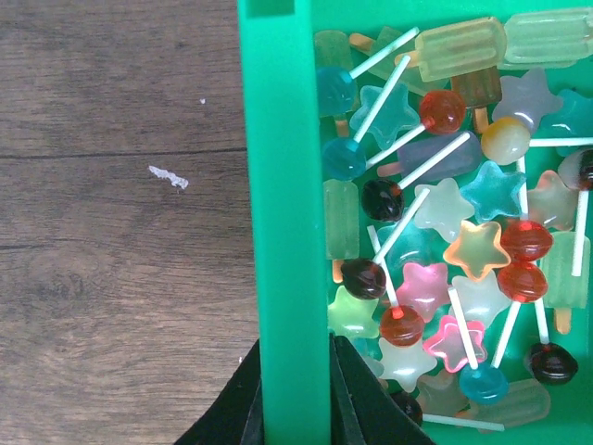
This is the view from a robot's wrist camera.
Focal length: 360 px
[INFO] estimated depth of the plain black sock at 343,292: Not visible.
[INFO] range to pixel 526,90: 117 mm.
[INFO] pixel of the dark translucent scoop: No dark translucent scoop in view.
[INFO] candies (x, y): 445,213
